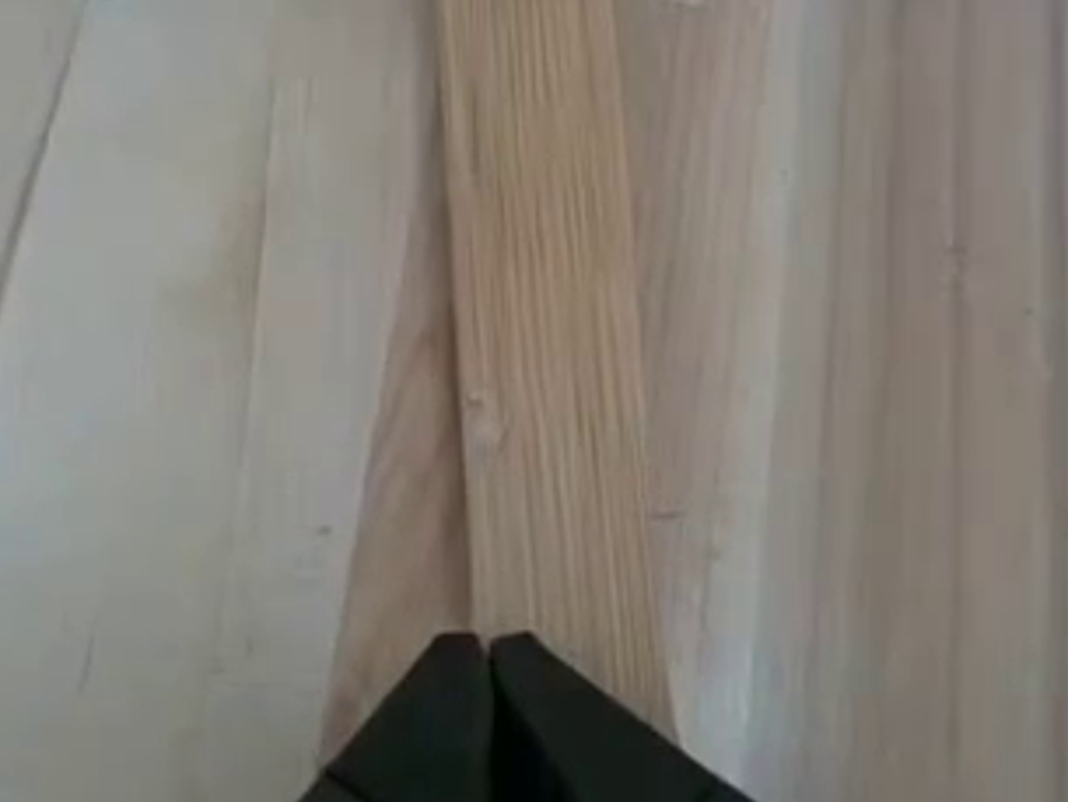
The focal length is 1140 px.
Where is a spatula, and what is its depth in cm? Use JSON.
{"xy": [537, 379], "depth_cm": 11.5}
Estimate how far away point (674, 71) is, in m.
0.13
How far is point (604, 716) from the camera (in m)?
0.08
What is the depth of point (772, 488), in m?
0.12
